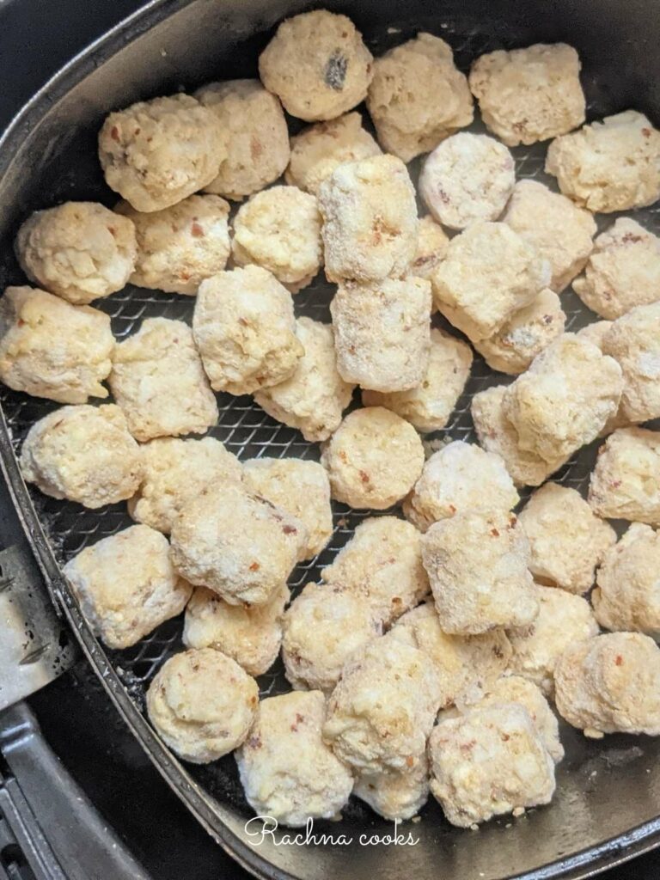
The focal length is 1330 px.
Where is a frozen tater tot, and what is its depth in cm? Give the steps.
Pixel: (293, 761)
Edges: (281, 694), (303, 825)
Size in pixels = √((303 − 281)² + (825 − 694)²) = 133 px
Real size ≈ 2.9 cm
Depth = focal length × real size / size in pixels = 1330 × 2.9 / 133 = 29.0 cm
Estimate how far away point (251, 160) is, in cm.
30.4
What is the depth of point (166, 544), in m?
0.298
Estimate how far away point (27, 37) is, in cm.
26.8
